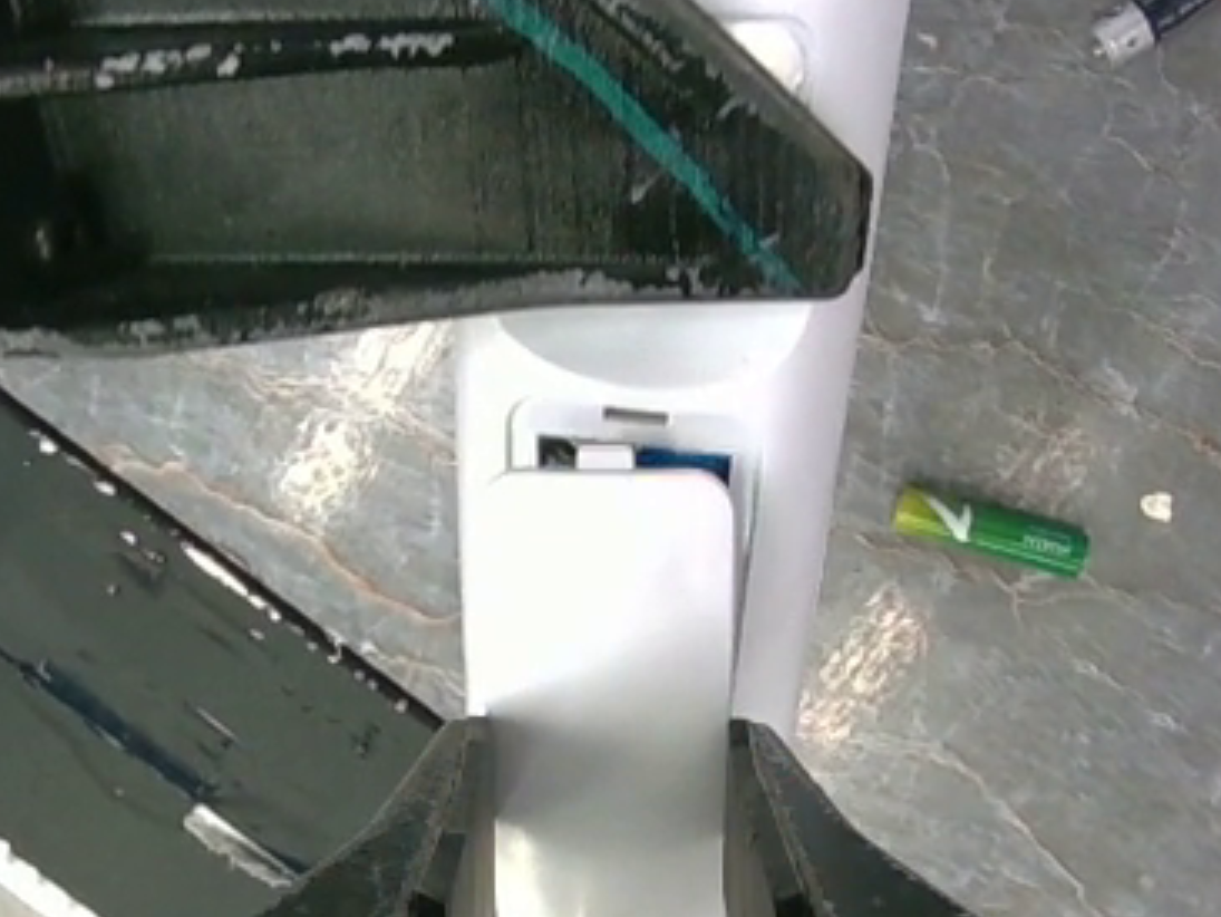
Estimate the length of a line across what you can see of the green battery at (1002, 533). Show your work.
Actual span ≈ 4.3 cm
Endpoints: (894, 507), (1086, 554)
Apparent span = √((1086 − 894)² + (554 − 507)²) = 198 px
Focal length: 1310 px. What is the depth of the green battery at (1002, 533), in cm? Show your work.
Depth = focal length × actual span / apparent span = 1310 × 4.3 / 198 = 28.4 cm
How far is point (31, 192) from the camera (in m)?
0.116
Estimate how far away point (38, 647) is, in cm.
35.6
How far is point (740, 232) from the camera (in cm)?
11.7
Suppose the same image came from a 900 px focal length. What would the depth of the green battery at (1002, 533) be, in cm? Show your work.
Depth = focal length × actual span / apparent span = 900 × 4.3 / 198 = 19.5 cm
